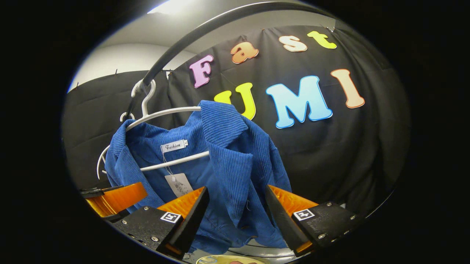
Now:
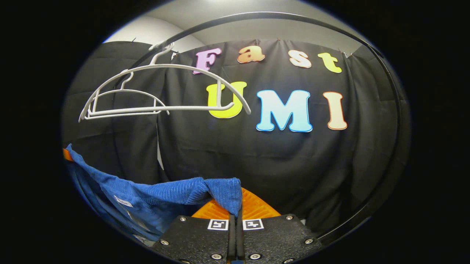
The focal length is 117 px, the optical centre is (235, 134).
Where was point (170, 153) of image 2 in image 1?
hidden
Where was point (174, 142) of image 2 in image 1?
hidden
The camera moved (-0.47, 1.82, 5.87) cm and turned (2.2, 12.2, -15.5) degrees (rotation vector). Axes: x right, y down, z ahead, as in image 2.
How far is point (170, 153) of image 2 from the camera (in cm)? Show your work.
In image 1: hidden, so can't triangulate
Depth by eye ≈ 63.8 cm
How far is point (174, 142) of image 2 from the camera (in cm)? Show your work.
In image 1: hidden, so can't triangulate
Depth by eye ≈ 63.3 cm
